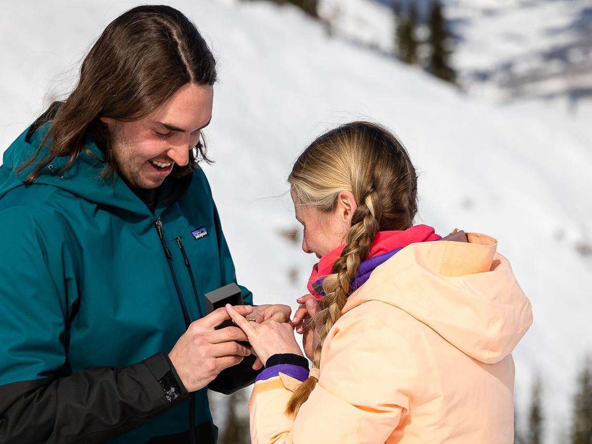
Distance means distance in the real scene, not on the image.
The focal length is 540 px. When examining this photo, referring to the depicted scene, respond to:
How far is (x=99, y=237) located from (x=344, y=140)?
1046 mm

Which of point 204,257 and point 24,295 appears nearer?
point 24,295

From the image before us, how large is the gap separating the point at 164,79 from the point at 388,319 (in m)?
1.23

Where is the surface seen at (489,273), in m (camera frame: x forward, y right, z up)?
(1.91, 0.69, -0.18)

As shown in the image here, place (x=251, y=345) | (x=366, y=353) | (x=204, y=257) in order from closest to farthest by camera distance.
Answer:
1. (x=366, y=353)
2. (x=251, y=345)
3. (x=204, y=257)

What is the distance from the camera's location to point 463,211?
32532 millimetres

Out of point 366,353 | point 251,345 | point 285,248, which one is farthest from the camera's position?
point 285,248

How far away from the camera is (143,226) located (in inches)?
89.7

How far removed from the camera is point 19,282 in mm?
1793

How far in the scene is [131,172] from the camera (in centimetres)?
227

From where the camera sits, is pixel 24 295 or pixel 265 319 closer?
pixel 24 295

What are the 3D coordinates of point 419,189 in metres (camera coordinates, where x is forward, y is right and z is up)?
(31.20, 7.19, 1.87)

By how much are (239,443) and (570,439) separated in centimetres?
2388

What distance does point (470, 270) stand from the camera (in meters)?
1.91

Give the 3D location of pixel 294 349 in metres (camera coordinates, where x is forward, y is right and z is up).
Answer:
(2.09, 0.00, -0.50)

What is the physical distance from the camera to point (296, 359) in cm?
201

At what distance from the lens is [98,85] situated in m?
2.09

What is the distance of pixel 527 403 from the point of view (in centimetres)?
3481

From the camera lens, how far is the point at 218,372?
2009 millimetres

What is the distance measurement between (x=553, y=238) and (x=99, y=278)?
37486 millimetres

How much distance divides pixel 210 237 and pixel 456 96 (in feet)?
136

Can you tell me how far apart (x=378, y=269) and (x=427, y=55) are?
158 feet
